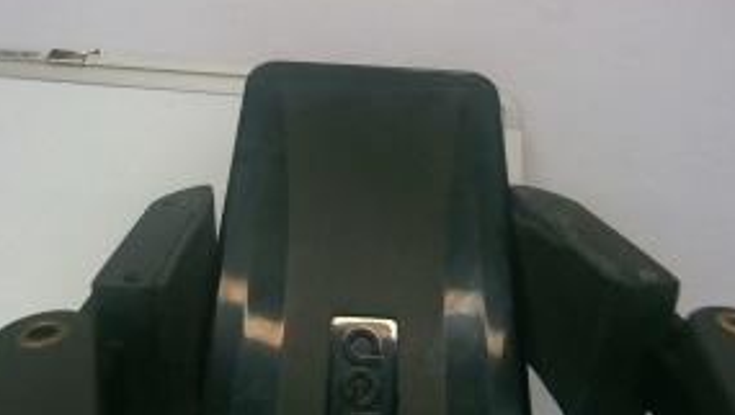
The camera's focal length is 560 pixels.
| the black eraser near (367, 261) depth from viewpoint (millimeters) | 87 |
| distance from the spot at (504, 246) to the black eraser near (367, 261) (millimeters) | 22 |
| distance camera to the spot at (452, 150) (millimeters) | 100 |
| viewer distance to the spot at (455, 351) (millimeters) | 81 |
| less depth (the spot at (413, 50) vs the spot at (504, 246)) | spot at (504, 246) |
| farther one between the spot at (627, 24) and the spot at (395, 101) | spot at (627, 24) |
